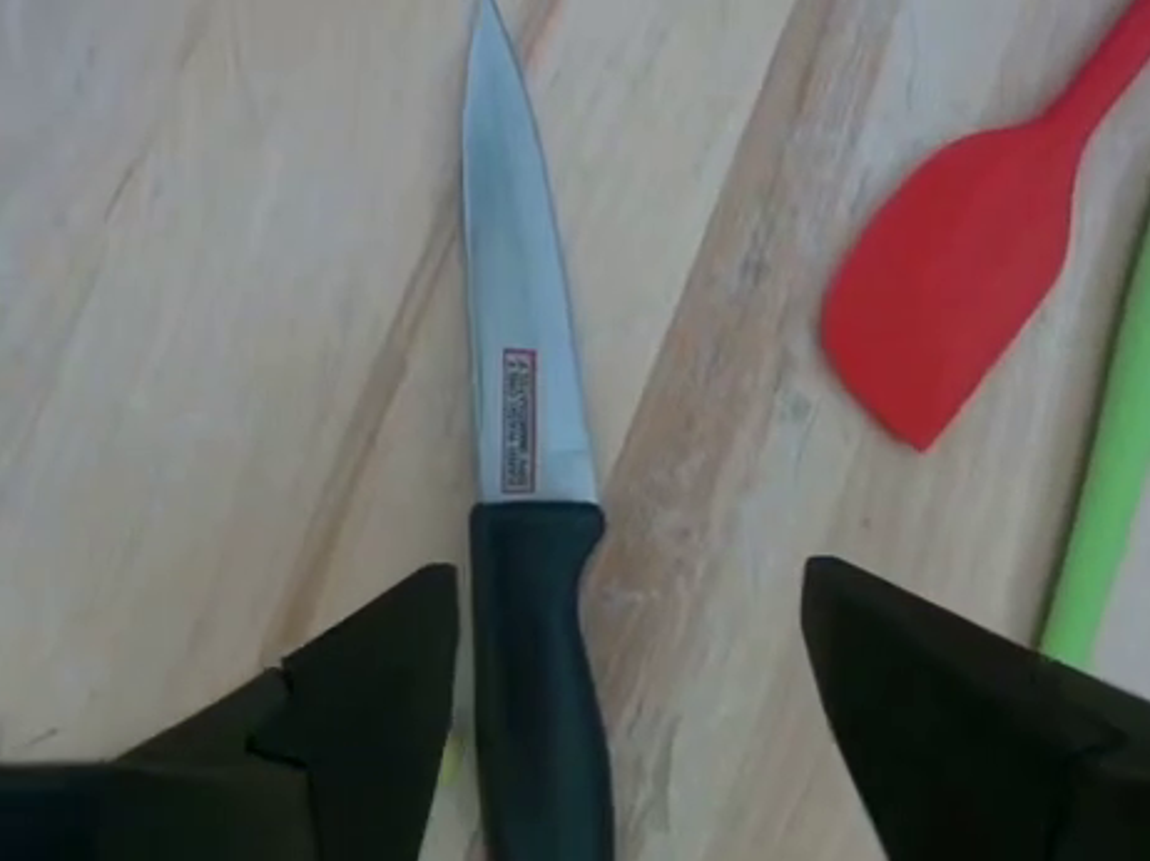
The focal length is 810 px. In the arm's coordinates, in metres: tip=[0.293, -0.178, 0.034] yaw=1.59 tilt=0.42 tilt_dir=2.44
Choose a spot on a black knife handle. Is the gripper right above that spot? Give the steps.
Black knife handle: pixel (533, 538)
Spot straight below the gripper: (589, 567)
Error right in the picture ≈ -0.009 m
Error up in the picture ≈ 0.004 m
Picture right, in the arm's axes = (cos(yaw), sin(yaw)) = (cos(1.59), sin(1.59)) = (-0.019, 1.000)
Picture up, in the arm's axes = (-sin(yaw), cos(yaw)) = (-1.000, -0.019)
Move = error right × picture right + error up × picture up = -0.009 × (-0.019, 1.000) + 0.004 × (-1.000, -0.019) = (-0.004, -0.009) m
Goal = tip + move = (0.293, -0.178) + (-0.004, -0.009) = (0.289, -0.187) m
Distance to move = √((-0.004)² + (-0.009)²) = 0.010 m
Lined up (within 0.02 m)? 0.010 < 0.02, so yes
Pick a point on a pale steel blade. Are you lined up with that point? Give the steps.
Pale steel blade: pixel (533, 441)
Spot straight below the gripper: (589, 567)
Error right in the picture ≈ -0.008 m
Error up in the picture ≈ 0.019 m
Picture right, in the arm's axes = (cos(yaw), sin(yaw)) = (cos(1.59), sin(1.59)) = (-0.019, 1.000)
Picture up, in the arm's axes = (-sin(yaw), cos(yaw)) = (-1.000, -0.019)
Move = error right × picture right + error up × picture up = -0.008 × (-0.019, 1.000) + 0.019 × (-1.000, -0.019) = (-0.019, -0.008) m
Goal = tip + move = (0.293, -0.178) + (-0.019, -0.008) = (0.274, -0.186) m
Distance to move = √((-0.019)² + (-0.008)²) = 0.021 m
Lined up (within 0.02 m)? 0.021 ≥ 0.02, so no
